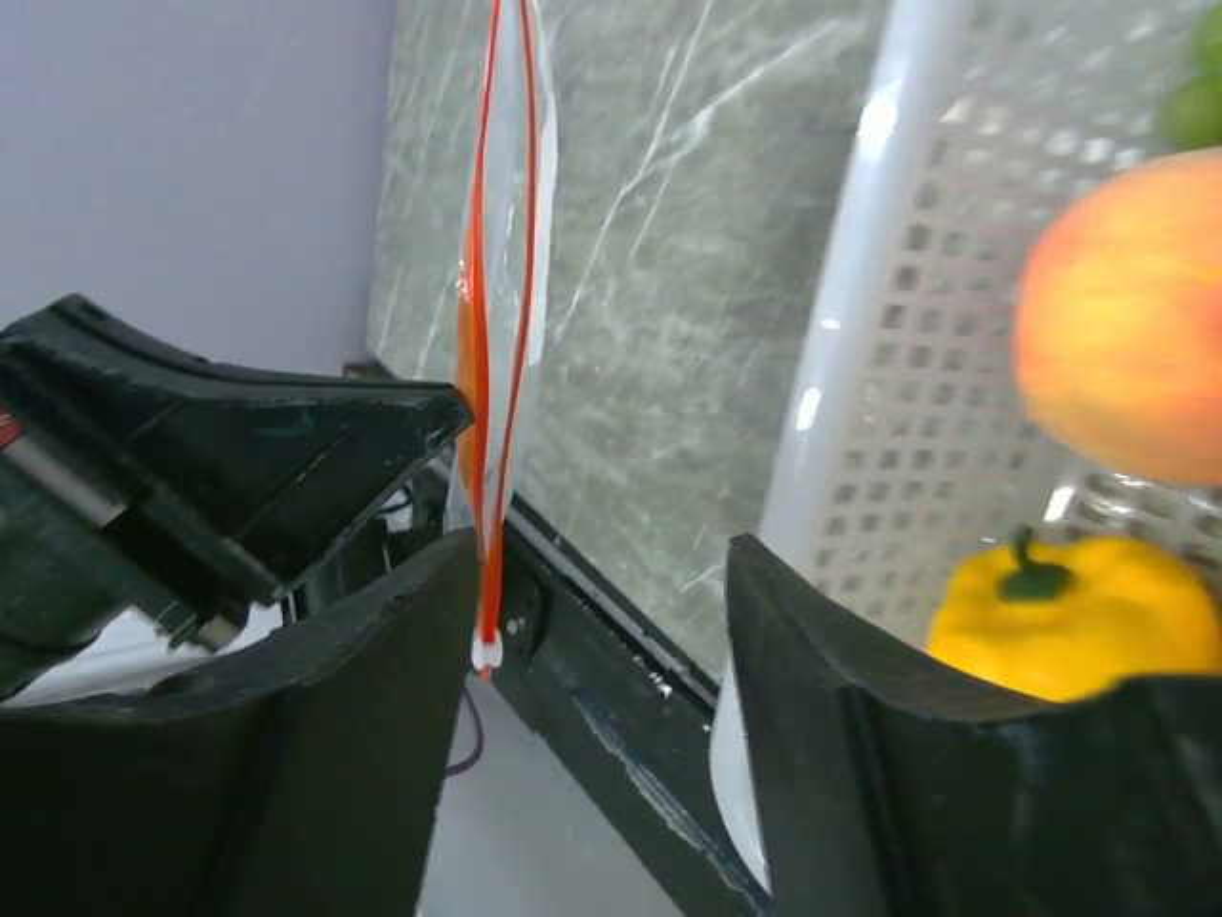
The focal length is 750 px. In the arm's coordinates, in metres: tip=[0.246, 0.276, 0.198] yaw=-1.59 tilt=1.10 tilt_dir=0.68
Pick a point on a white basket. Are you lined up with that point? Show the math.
White basket: pixel (1007, 104)
Where the gripper would land if lowered vertically: (958, 481)
Offset right in the image ~ 0.021 m
Offset up in the image ~ 0.101 m
Image right, in the arm's axes = (cos(yaw), sin(yaw)) = (cos(-1.59), sin(-1.59)) = (-0.019, -1.000)
Image up, in the arm's axes = (-sin(yaw), cos(yaw)) = (1.000, -0.019)
Move = offset right * image right + offset up * image up = 0.021 * (-0.019, -1.000) + 0.101 * (1.000, -0.019) = (0.101, -0.023) m
New position = tip + move = (0.246, 0.276) + (0.101, -0.023) = (0.347, 0.253) m
Length of the move = sqrt(0.101**2 + (-0.023)**2) = 0.104 m
Lined up (within 0.02 m)? 0.104 >= 0.02, so no
